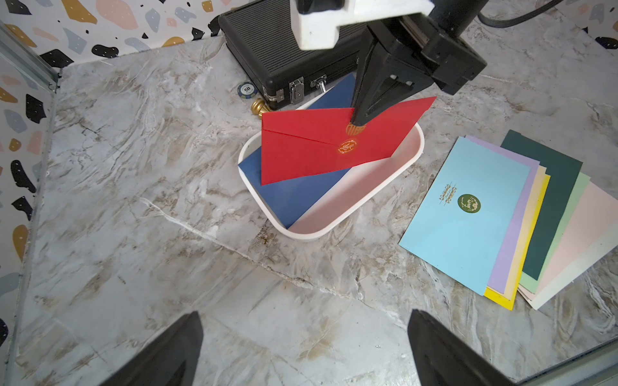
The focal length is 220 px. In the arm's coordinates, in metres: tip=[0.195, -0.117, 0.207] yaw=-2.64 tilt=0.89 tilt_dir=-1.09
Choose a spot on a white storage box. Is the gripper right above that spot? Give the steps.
White storage box: pixel (336, 201)
Spot straight below the gripper: (301, 311)
Gap right in the image ≈ 0.052 m
Gap up in the image ≈ 0.140 m
Image right, in the arm's axes = (cos(yaw), sin(yaw)) = (cos(-2.64), sin(-2.64)) = (-0.877, -0.481)
Image up, in the arm's axes = (-sin(yaw), cos(yaw)) = (0.481, -0.877)
Move = gap right × image right + gap up × image up = 0.052 × (-0.877, -0.481) + 0.140 × (0.481, -0.877) = (0.022, -0.148) m
Target = tip + move = (0.195, -0.117) + (0.022, -0.148) = (0.217, -0.265) m
Length of the move = √(0.022² + (-0.148)²) = 0.150 m
Lined up (within 0.02 m)? 0.150 ≥ 0.02, so no
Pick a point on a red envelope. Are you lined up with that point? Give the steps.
Red envelope: pixel (317, 150)
Spot straight below the gripper: (301, 311)
Gap right in the image ≈ 0.017 m
Gap up in the image ≈ 0.163 m
Image right, in the arm's axes = (cos(yaw), sin(yaw)) = (cos(-2.64), sin(-2.64)) = (-0.877, -0.481)
Image up, in the arm's axes = (-sin(yaw), cos(yaw)) = (0.481, -0.877)
Move = gap right × image right + gap up × image up = 0.017 × (-0.877, -0.481) + 0.163 × (0.481, -0.877) = (0.063, -0.151) m
Target = tip + move = (0.195, -0.117) + (0.063, -0.151) = (0.258, -0.268) m
Length of the move = √(0.063² + (-0.151)²) = 0.164 m
Lined up (within 0.02 m)? 0.164 ≥ 0.02, so no
